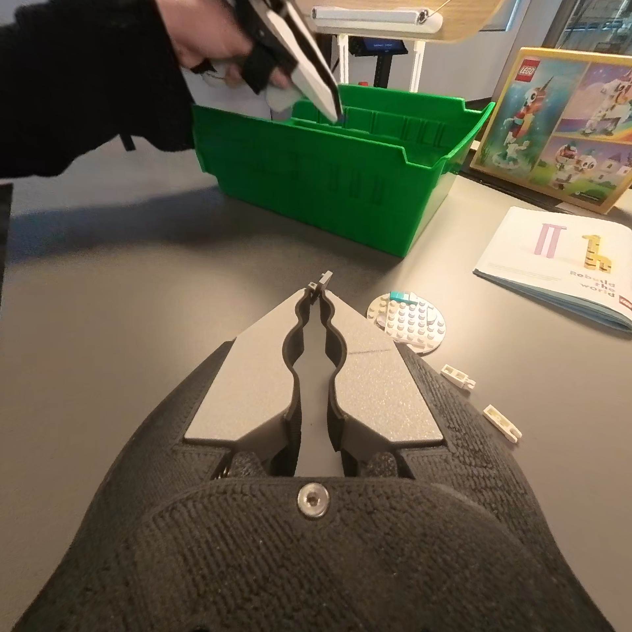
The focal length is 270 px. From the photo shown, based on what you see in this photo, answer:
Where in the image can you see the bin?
(307, 184)

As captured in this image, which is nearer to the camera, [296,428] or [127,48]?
[296,428]

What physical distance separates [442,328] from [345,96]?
0.371 meters

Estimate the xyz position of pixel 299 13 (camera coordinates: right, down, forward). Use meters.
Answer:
(-0.017, -0.306, 0.269)

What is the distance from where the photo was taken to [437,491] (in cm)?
5.1

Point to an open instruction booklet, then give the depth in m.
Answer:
(564, 263), 0.258 m

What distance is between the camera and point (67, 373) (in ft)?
0.617

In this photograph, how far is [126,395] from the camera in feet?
0.583

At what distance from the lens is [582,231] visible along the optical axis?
29.5 cm

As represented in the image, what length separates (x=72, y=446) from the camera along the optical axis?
157mm

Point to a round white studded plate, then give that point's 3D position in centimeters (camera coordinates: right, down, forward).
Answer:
(407, 318), at (7.5, 0.2, 21.8)

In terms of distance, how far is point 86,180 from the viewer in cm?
39.4

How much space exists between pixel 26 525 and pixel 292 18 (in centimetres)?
42.5

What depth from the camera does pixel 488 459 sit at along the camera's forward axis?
0.060m

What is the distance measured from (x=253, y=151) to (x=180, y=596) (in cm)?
32.8

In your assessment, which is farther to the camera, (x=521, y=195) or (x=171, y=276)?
(x=521, y=195)

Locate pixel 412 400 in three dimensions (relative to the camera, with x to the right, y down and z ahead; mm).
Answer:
(27, 24, 74)

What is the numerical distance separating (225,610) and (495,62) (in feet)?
18.444

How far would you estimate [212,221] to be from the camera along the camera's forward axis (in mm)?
325

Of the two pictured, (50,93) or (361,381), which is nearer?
(361,381)
